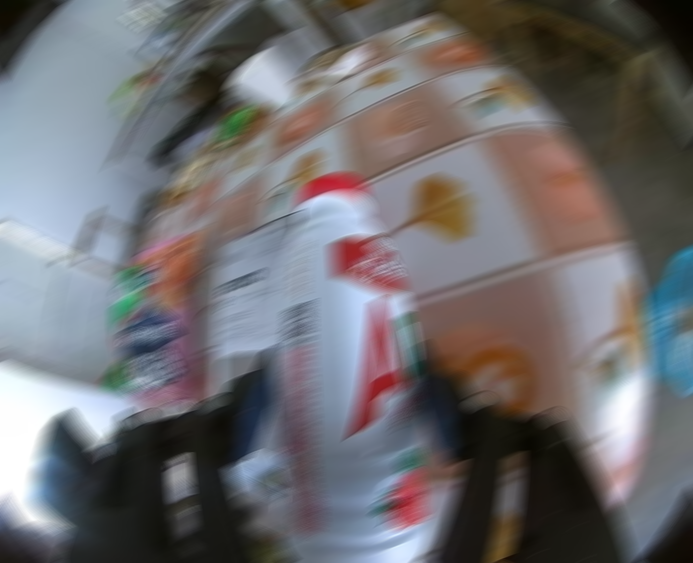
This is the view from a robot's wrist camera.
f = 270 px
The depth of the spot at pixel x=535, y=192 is 4.6in.
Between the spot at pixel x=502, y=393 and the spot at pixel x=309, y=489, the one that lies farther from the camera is the spot at pixel x=502, y=393.
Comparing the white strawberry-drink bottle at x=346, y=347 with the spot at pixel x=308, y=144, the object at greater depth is the spot at pixel x=308, y=144.
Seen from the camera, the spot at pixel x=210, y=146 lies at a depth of 17.7in.
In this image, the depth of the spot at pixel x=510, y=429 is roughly 2.5in.
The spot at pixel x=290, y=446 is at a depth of 3.0in.
